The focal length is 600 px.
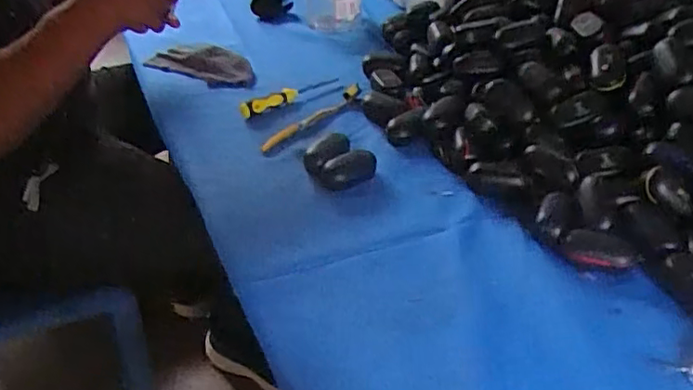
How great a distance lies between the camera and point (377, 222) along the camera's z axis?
0.629 m

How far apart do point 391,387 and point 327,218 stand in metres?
0.211

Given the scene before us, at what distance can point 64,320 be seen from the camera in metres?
0.844

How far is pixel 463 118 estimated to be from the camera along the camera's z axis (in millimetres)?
688

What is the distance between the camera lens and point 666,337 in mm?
494

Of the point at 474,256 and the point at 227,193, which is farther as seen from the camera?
the point at 227,193

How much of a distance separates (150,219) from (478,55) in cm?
60.2

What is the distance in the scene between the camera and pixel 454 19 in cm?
86.7

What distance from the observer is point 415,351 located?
19.61 inches

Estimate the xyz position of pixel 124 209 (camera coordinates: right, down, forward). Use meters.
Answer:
(-0.373, 0.024, 1.011)

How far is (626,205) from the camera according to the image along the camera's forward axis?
59.0 cm

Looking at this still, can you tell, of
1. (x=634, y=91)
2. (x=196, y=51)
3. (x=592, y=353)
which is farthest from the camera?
(x=196, y=51)

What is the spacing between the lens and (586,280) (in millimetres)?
544

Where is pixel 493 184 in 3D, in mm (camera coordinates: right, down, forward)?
(158, -11, 643)

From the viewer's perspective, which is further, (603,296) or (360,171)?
(360,171)

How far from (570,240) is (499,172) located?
112 millimetres

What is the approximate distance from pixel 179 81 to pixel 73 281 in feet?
1.085

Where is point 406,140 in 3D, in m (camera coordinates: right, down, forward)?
(0.074, -0.067, 0.742)

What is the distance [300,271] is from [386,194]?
14.9 cm

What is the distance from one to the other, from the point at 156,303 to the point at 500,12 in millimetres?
877

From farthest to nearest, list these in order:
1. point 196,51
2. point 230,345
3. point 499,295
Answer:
point 230,345
point 196,51
point 499,295

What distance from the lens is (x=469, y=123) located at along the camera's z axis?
2.249ft

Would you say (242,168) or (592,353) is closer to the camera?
(592,353)
